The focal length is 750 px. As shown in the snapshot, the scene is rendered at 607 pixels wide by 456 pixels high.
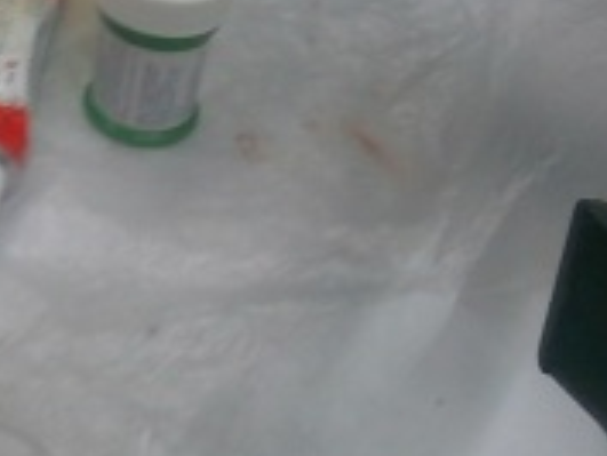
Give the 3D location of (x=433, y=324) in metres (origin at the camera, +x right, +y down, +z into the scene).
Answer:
(0.036, 0.028, 0.228)

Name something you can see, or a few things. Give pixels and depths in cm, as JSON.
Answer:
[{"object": "jar", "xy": [156, 39], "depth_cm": 21.2}]

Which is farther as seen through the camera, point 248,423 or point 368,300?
point 368,300

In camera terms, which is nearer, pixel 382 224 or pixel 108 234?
pixel 108 234

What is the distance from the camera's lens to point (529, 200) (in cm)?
27.0

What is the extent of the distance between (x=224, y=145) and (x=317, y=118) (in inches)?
1.59

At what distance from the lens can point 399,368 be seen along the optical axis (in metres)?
0.213

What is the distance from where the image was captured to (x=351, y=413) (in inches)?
7.82

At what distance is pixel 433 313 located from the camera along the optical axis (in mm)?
230

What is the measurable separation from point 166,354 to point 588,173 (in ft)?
0.550

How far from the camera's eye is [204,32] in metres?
0.216

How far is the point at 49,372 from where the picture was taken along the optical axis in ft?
0.575

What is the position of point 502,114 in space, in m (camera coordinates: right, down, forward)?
(0.068, -0.040, 0.292)

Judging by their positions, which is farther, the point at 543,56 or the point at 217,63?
the point at 543,56

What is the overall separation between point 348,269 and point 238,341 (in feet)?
0.152

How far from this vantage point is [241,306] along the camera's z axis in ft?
0.686

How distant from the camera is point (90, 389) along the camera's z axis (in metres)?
0.176

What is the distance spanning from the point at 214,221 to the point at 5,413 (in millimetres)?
89
